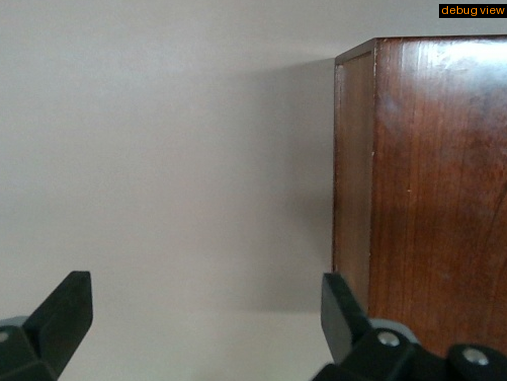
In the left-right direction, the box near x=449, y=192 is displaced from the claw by 22.8 centimetres right.
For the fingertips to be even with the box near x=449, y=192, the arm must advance 22.5 centimetres.
